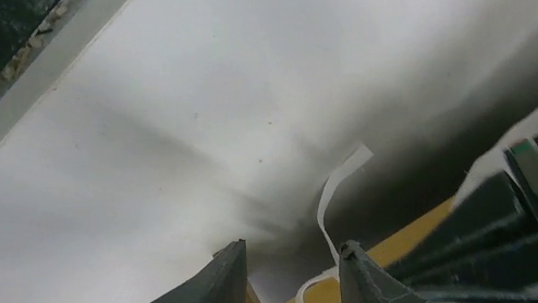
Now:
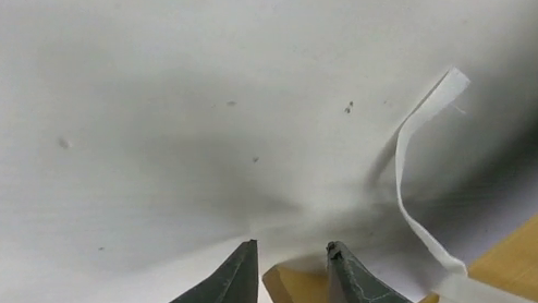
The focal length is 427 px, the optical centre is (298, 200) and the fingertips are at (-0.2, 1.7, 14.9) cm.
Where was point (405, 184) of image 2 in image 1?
[326, 218]
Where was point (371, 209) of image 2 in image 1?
[306, 233]
